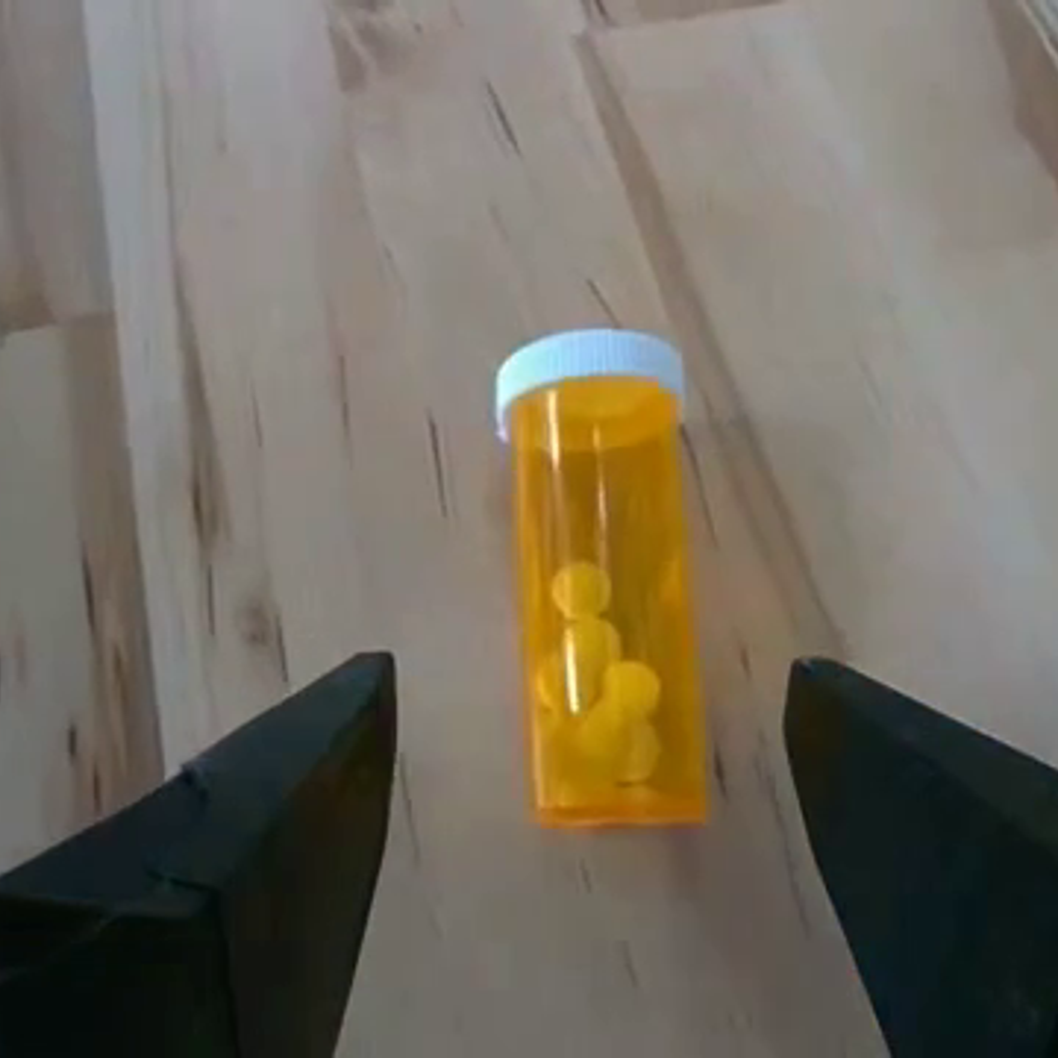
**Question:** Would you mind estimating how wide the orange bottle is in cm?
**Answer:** 2.4

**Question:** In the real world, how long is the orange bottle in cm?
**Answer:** 6.4

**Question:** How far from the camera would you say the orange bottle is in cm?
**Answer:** 12.8

